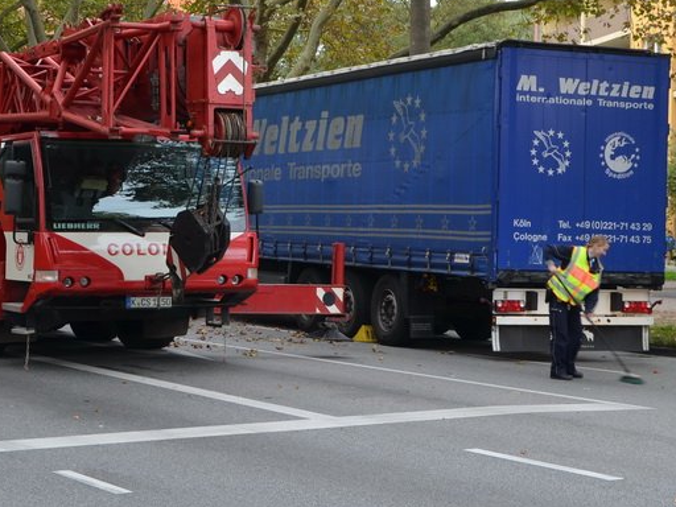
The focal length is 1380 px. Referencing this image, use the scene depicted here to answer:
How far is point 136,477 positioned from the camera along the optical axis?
824 centimetres

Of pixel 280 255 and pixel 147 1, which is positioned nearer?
pixel 280 255

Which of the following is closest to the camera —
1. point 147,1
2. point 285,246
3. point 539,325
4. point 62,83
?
point 62,83

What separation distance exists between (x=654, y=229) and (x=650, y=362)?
161 cm

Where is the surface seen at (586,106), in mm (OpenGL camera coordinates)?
(2847, 1693, -16053)

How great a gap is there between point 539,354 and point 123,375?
6.27 m

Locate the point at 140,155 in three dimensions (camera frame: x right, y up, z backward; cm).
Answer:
(-195, 97, -1354)

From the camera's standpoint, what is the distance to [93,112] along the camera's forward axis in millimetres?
13461

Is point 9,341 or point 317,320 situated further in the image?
point 317,320

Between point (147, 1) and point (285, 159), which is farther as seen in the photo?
point (147, 1)

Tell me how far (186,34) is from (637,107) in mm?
5864

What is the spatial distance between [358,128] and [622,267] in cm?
412

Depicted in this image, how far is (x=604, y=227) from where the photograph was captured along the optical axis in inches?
639

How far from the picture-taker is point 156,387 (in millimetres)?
12525

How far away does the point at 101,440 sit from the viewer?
954cm

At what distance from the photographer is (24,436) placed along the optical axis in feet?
31.6

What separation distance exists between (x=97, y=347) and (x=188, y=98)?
146 inches

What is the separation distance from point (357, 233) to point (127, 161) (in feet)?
17.7

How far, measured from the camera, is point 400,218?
17.4m

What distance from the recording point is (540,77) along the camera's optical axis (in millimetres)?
15764

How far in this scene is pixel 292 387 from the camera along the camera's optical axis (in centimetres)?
1274

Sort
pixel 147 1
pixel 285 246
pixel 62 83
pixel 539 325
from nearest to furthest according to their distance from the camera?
pixel 62 83 → pixel 539 325 → pixel 285 246 → pixel 147 1

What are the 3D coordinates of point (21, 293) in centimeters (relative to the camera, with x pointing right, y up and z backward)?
(-309, -40, -1334)
